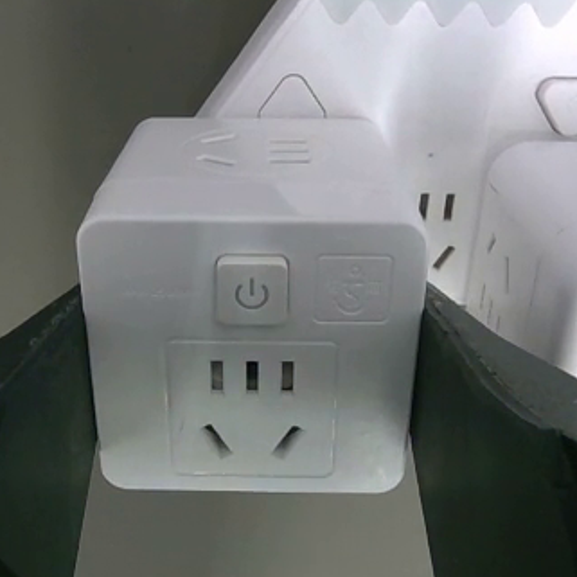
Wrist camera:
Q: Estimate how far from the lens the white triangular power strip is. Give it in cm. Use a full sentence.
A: The depth at the white triangular power strip is 17.0 cm.
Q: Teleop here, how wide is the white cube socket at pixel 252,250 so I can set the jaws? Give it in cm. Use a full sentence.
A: In reality, the white cube socket at pixel 252,250 is 5.8 cm wide.
